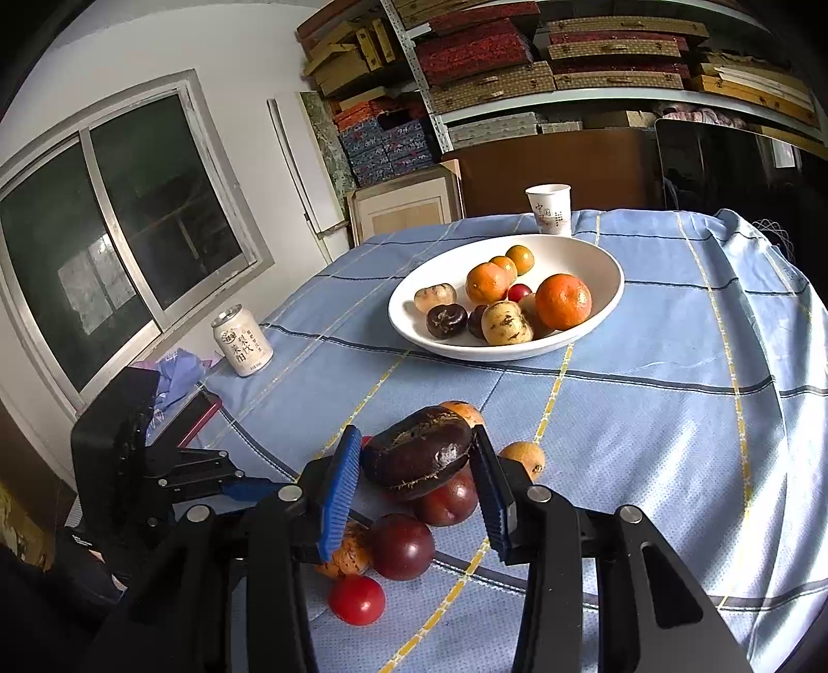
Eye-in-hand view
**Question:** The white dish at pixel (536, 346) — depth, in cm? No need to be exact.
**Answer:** 22

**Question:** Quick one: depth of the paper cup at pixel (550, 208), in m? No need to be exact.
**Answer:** 0.42

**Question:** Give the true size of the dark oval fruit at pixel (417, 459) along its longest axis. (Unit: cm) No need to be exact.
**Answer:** 4

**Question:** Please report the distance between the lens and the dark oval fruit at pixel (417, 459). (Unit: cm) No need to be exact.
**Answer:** 11

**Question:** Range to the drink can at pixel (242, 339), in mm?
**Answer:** 382

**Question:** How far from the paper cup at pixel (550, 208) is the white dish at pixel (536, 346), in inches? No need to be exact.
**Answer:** 12

